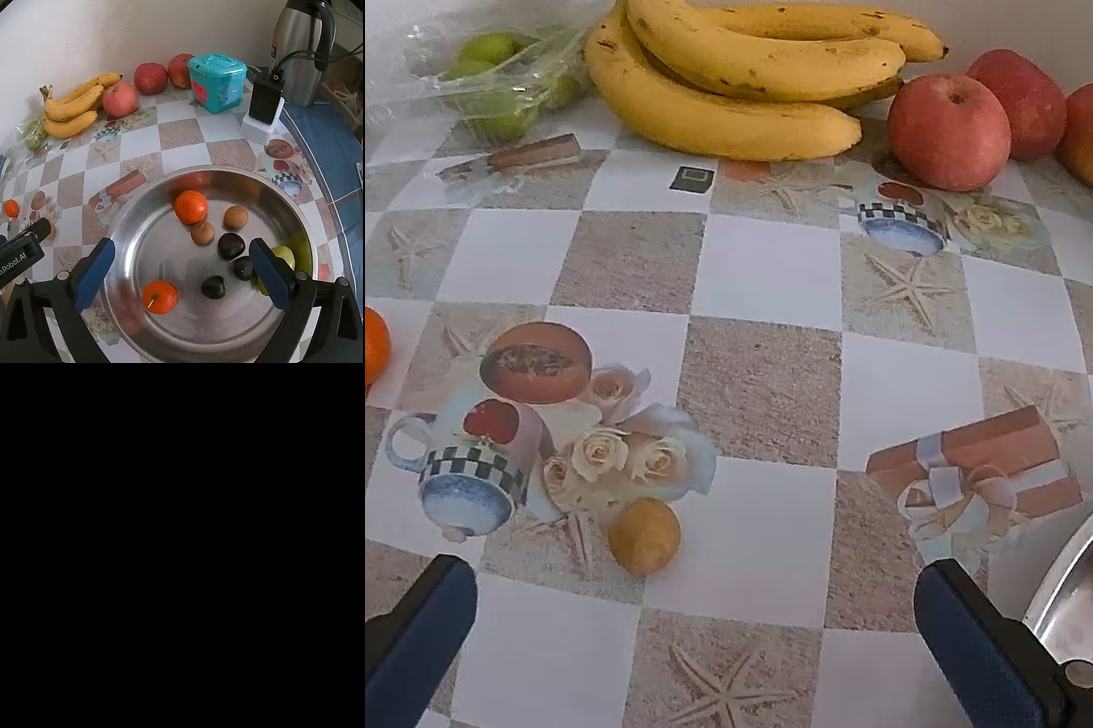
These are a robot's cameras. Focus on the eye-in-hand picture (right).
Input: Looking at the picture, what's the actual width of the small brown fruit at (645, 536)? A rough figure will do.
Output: ~26 millimetres.
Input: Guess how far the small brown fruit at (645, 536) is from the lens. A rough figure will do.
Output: ~175 millimetres.
